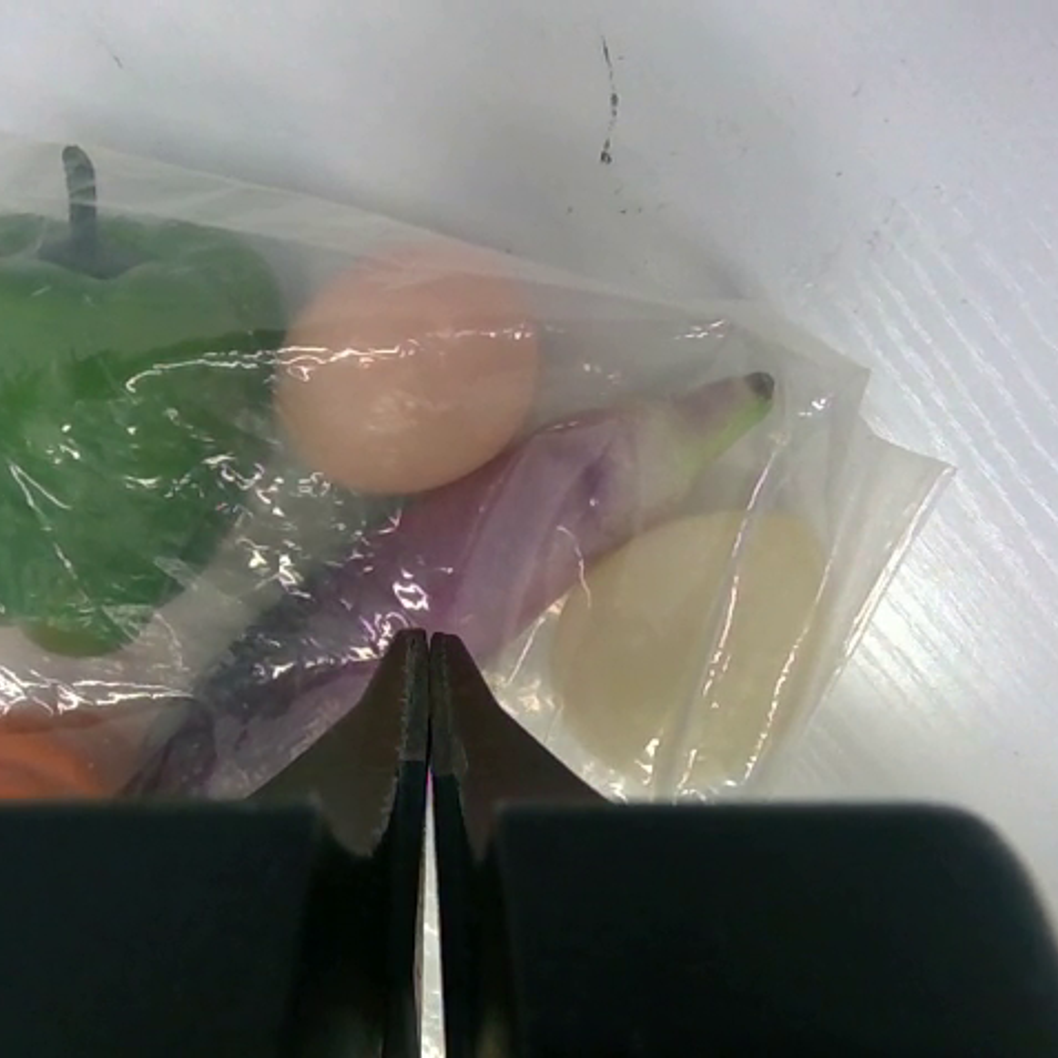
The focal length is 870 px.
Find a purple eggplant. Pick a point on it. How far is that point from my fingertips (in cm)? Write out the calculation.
Where the fingertips would meet: pixel (428, 655), depth ~ 14.9 cm
Purple eggplant: pixel (482, 553), depth ~ 17.3 cm
Ahead = object depth - fingertip depth = 17.3 - 14.9 = 2.4 cm
Right of the fingertips ~ 1.0 cm
Down from the fingertips ~ -1.7 cm
Total distance = sqrt(ahead**2 + right**2 + down**2) = sqrt(2.4**2 + 1.0**2 + (-1.7)**2) = 3.1 cm
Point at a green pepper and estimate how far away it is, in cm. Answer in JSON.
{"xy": [58, 382], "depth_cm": 14.6}
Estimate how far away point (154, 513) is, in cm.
15.5
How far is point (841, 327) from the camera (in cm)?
17.3
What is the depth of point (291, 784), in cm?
8.5
